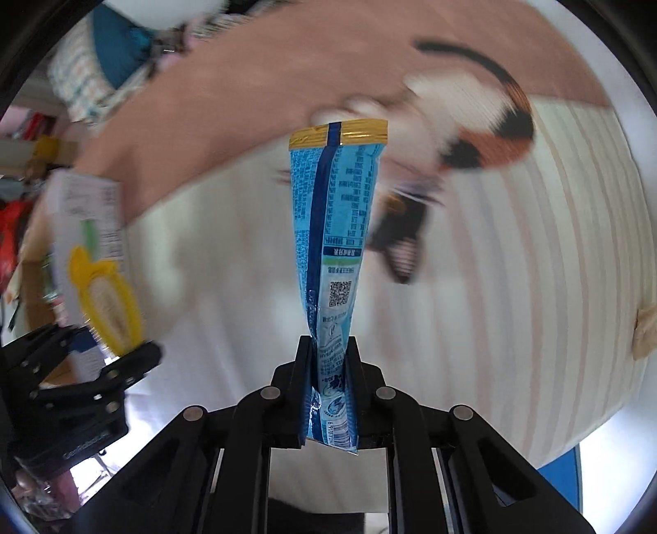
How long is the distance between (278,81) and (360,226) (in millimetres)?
219

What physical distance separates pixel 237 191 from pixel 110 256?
0.190 meters

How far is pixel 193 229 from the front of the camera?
222 millimetres

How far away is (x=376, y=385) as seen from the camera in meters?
0.081

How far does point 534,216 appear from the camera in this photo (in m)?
0.161

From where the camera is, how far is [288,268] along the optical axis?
0.207 m

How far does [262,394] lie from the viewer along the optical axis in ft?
0.236

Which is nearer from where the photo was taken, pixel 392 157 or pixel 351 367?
pixel 351 367

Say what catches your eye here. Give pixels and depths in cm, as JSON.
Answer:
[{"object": "blue snack packet", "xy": [335, 222], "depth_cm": 8.3}, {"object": "plush toy", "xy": [476, 136], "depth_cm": 16.5}]

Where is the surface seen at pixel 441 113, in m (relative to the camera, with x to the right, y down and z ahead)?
(0.100, -0.143, 0.169)

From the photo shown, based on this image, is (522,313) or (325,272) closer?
(325,272)

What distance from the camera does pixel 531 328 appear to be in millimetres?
170

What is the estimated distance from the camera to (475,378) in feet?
0.605

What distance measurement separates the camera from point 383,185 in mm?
187

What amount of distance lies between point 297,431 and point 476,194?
0.668ft

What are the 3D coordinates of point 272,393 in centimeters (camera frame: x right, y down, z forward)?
(-1.7, 3.6, 7.3)

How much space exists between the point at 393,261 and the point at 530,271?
128 millimetres

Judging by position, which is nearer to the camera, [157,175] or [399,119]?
[399,119]
